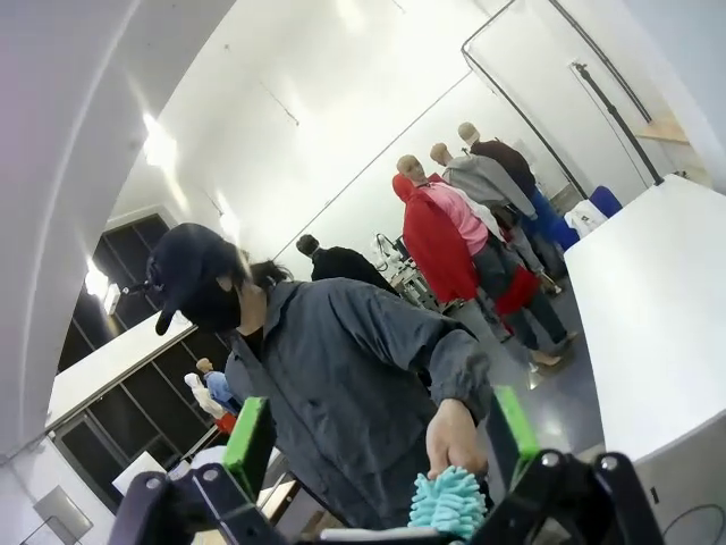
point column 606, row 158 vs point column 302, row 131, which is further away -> Point column 302, row 131.
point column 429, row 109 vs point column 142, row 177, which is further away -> Point column 142, row 177.
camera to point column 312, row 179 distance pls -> The depth is 5.24 metres.
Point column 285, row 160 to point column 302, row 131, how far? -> Close to 0.46 metres.
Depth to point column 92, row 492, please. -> Point column 92, row 492 sits about 4.46 metres away.
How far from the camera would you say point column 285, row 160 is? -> Maybe 5.20 metres.
